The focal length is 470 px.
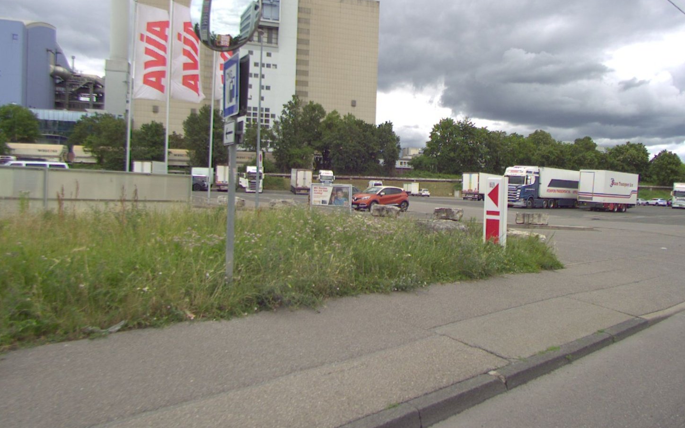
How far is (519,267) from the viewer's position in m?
7.68

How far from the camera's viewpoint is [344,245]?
21.1ft

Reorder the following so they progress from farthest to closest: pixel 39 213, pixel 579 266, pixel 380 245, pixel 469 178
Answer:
pixel 469 178 → pixel 579 266 → pixel 39 213 → pixel 380 245

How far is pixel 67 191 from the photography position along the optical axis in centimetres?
843

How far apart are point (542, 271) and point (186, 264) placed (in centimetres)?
565

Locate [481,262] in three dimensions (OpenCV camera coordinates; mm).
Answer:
(2041, 681, 6829)

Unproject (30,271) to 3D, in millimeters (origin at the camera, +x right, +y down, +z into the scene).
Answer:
(-2899, 512, 4528)

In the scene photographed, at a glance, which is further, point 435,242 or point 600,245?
point 600,245

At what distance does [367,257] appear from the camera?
6211mm

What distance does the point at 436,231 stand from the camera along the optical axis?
764 centimetres

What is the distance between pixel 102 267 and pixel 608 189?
4891 cm

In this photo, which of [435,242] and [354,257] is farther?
[435,242]

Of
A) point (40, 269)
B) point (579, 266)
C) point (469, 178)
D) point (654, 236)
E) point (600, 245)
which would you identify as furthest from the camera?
point (469, 178)

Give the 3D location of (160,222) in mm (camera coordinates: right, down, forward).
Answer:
(-2784, 116, 7345)

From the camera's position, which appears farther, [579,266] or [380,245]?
[579,266]

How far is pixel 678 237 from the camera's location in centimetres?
1637

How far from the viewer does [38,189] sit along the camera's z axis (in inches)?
324

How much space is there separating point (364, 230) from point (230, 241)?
206 centimetres

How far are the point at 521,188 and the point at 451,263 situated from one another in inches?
1547

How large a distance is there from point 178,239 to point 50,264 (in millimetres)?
1931

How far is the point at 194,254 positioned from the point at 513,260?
16.6 ft

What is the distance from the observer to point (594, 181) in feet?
149

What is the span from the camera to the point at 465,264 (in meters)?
6.89
